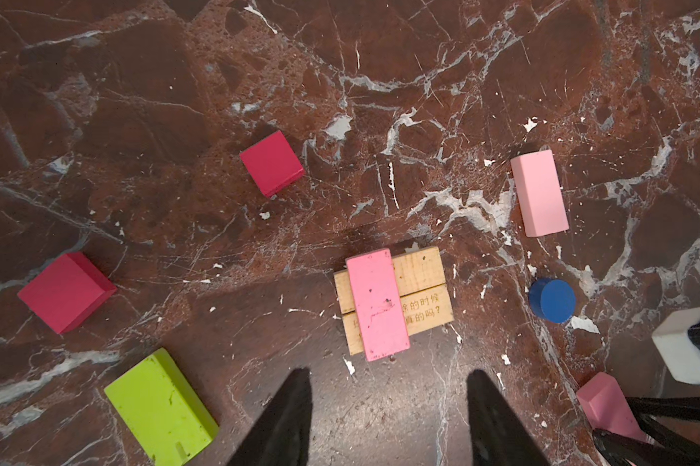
If you traced a finger across the picture starting from its right side, would it hit the pink bar at pixel (x=370, y=269) after the red cube at pixel (x=71, y=287)?

no

If I put my fingers on the right side of the red cube at pixel (x=71, y=287), from the camera's view, are they between the red cube at pixel (x=71, y=287) and the pink bar at pixel (x=370, y=269)?

yes

To push the lime-green bar at pixel (x=157, y=404) off the farther of the photo's left and right edges, which side of it do I poke, left or right?

left

In a left-to-right mirrored copy of this picture, which half holds the lime-green bar at pixel (x=157, y=404): right or left?

right

